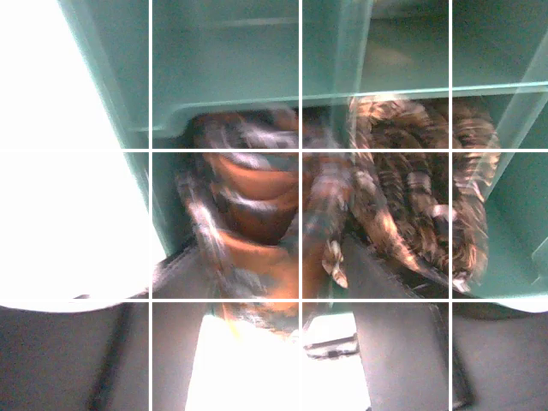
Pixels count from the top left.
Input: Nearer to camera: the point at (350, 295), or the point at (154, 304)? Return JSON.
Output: {"value": "point at (154, 304)"}
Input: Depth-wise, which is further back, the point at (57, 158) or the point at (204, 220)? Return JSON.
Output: {"value": "point at (57, 158)"}
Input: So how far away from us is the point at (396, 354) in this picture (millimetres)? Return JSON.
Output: {"value_mm": 85}
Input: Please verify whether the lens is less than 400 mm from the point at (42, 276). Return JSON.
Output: {"value": true}
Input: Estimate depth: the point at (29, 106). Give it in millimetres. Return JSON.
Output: {"value_mm": 174}
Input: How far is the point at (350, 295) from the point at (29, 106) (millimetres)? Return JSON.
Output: {"value_mm": 188}
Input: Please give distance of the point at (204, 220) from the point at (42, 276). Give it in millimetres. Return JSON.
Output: {"value_mm": 230}
